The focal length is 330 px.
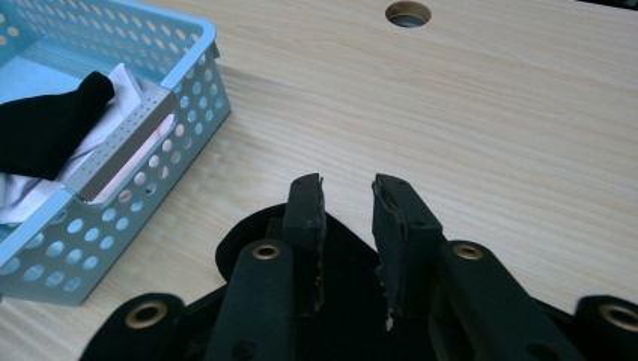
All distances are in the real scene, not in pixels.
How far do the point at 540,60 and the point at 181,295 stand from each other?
1.219 ft

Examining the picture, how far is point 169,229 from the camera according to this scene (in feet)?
0.80

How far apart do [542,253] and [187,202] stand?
0.846 feet

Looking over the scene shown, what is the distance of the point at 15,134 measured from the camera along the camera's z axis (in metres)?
0.25

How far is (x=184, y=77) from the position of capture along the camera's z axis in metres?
0.21

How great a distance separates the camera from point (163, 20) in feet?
0.81

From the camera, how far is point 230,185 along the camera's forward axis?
0.26 metres

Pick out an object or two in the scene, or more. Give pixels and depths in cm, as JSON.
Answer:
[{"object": "white cloth", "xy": [23, 197], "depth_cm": 24.5}, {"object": "dark sock", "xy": [57, 127], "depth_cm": 24.6}]

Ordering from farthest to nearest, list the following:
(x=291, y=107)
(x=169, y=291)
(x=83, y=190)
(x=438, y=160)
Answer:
(x=291, y=107)
(x=438, y=160)
(x=169, y=291)
(x=83, y=190)

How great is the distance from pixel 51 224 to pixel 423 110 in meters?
0.28

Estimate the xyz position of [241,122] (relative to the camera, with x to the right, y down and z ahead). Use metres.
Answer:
(-0.069, -0.052, 0.293)

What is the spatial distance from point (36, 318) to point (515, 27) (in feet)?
1.57

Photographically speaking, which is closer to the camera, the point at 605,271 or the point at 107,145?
the point at 107,145

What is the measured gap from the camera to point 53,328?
0.21 metres

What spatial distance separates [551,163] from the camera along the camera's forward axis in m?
0.25

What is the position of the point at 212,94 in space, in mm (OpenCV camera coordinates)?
(-84, -69, 261)

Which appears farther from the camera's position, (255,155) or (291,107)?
(291,107)

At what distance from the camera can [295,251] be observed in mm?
77
